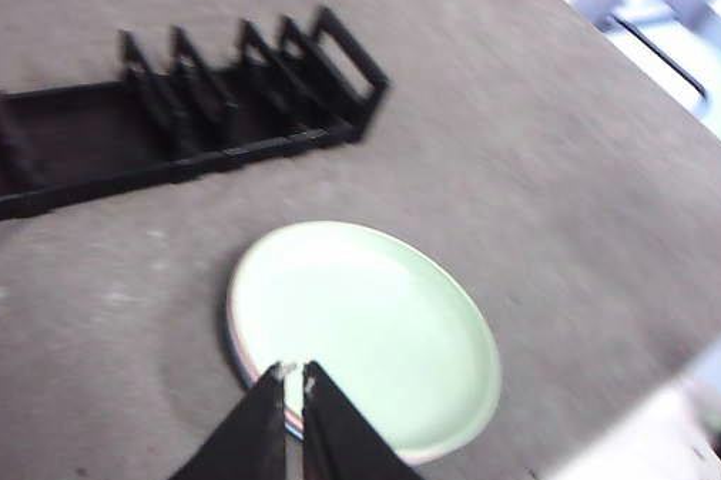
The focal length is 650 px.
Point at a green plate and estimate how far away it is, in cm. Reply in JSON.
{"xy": [342, 295], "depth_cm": 52.9}
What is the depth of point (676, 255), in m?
0.706
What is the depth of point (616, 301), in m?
0.631
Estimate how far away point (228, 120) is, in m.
0.549
